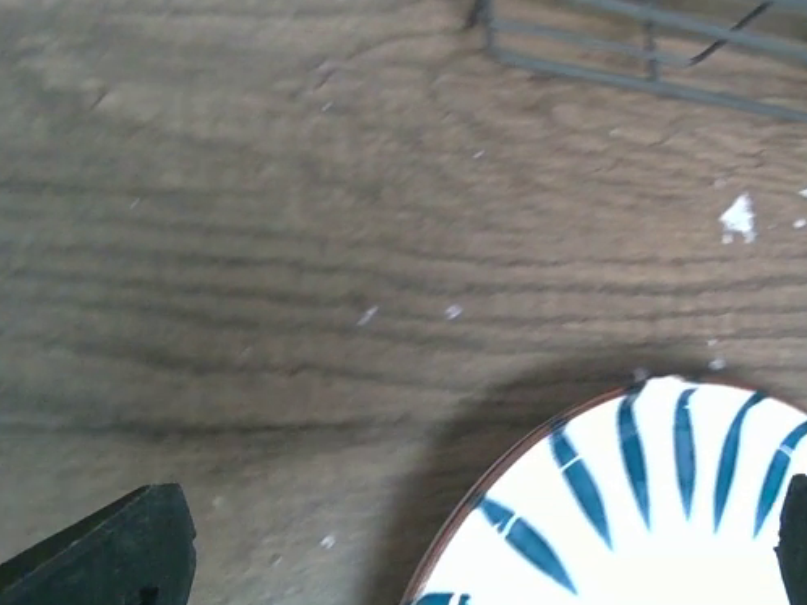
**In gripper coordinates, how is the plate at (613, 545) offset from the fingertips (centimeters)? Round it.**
Right: 4 centimeters, then down: 8 centimeters, then forward: 7 centimeters.

